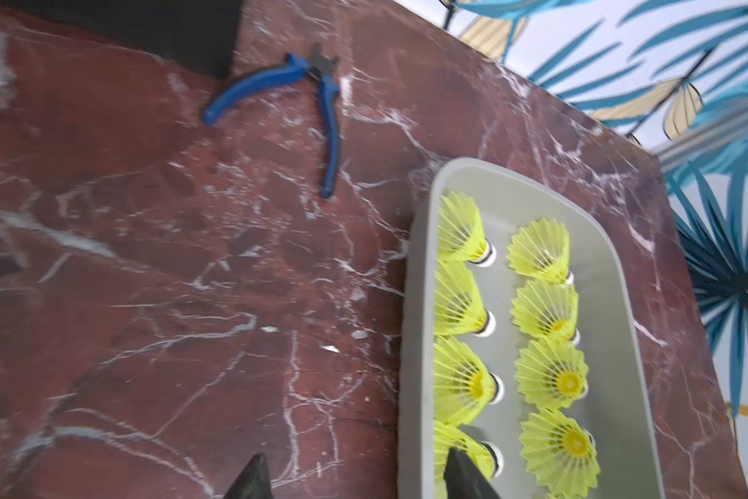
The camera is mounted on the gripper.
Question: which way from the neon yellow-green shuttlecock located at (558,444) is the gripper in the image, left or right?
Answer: left

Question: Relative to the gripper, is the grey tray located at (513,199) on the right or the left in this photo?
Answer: right

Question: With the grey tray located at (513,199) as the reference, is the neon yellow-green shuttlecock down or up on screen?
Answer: down

